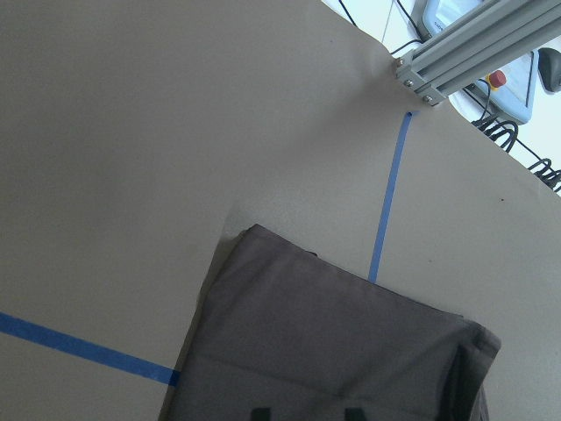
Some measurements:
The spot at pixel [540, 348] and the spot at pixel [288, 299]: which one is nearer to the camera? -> spot at pixel [288, 299]
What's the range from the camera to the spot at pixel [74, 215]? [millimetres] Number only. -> 276
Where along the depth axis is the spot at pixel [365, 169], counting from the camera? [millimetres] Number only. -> 425
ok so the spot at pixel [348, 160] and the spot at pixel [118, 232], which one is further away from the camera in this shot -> spot at pixel [348, 160]
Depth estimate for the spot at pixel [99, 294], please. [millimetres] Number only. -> 273
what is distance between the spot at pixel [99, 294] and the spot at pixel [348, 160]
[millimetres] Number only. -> 261
